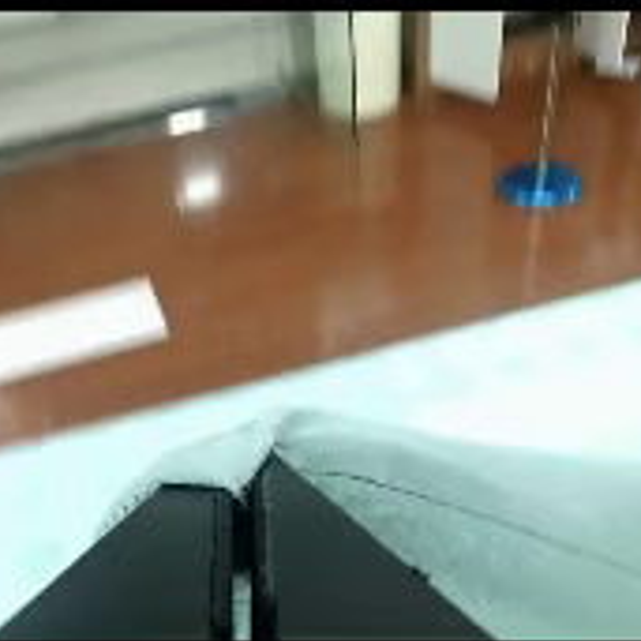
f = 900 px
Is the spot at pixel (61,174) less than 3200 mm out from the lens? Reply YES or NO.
YES

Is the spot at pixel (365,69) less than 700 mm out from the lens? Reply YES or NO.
NO

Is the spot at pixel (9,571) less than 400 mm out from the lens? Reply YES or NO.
NO

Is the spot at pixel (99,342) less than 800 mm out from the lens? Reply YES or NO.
NO

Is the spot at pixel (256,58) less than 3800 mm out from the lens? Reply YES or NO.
YES

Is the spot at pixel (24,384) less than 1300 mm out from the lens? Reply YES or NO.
YES

